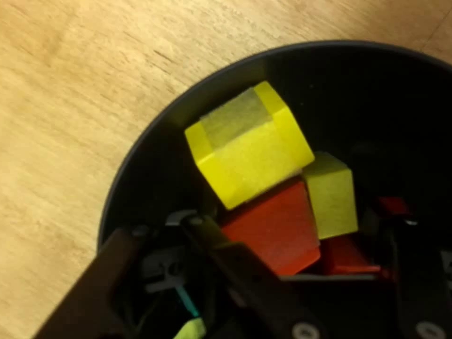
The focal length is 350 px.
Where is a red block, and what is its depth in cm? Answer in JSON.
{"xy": [271, 225], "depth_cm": 14.2}
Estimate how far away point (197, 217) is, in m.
0.123
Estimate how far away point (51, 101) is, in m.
0.188
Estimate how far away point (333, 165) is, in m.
0.147
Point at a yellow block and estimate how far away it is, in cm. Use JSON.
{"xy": [328, 175], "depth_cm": 14.0}
